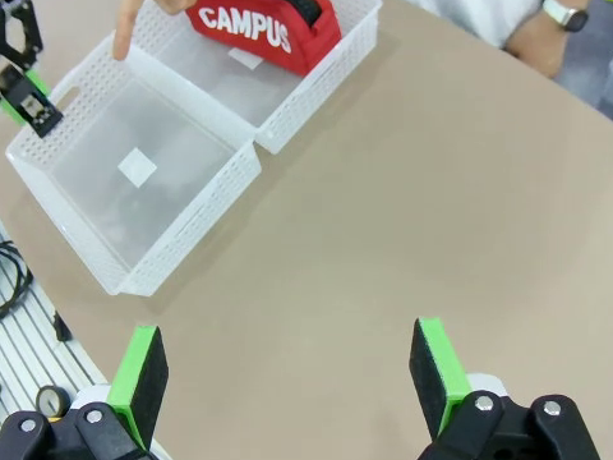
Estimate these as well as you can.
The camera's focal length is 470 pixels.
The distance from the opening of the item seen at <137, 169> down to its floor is 7 centimetres.
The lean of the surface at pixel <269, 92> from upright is 89°.
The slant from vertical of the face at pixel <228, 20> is 19°.
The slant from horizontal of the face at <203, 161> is 1°.
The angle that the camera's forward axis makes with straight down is 21°.
